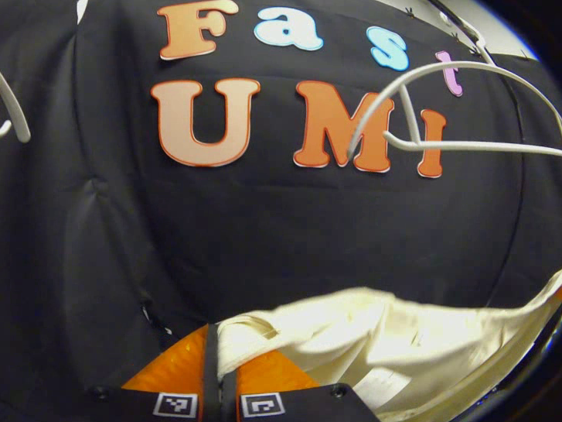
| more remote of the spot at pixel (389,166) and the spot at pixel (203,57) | The spot at pixel (389,166) |
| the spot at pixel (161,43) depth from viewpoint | 55.8 centimetres |
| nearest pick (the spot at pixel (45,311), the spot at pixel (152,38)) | The spot at pixel (45,311) |
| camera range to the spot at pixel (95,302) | 57.8 centimetres |
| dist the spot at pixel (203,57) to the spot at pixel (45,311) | 98.3 centimetres |
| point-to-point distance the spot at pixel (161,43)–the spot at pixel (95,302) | 100.4 centimetres |
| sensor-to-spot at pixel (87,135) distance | 56.5 centimetres |
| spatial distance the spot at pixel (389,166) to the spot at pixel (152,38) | 95.7 centimetres |
